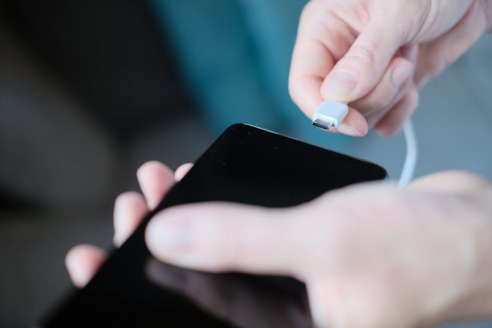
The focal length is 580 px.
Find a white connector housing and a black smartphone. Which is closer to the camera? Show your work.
White connector housing: at (329, 115), depth ≈ 26.0 cm
Black smartphone: at (217, 294), depth ≈ 19.2 cm
Depths: 19.2 < 26.0
Answer: black smartphone
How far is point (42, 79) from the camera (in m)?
0.33
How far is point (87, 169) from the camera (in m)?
0.33
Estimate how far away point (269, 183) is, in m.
0.24
